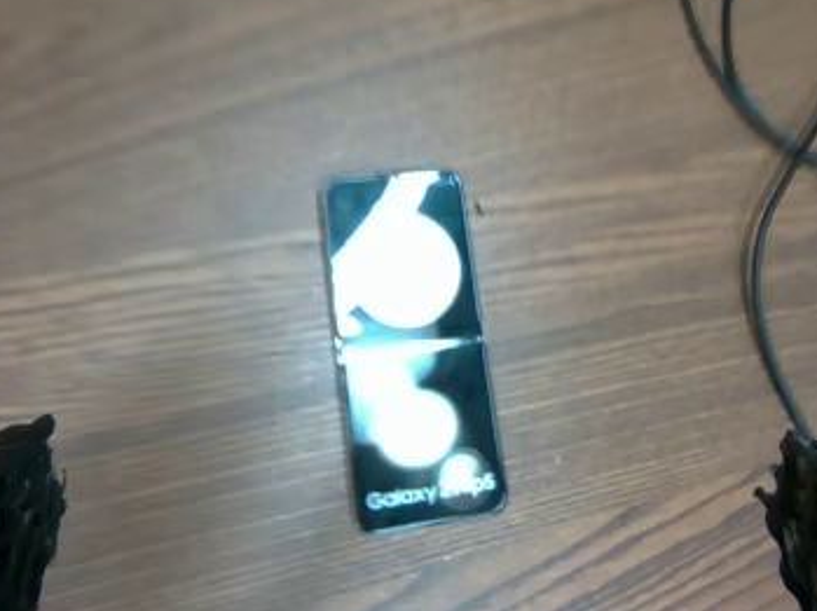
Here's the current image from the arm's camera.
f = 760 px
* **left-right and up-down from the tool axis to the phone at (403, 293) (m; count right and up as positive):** (-0.01, -0.13)
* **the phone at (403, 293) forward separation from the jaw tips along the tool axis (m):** 0.24
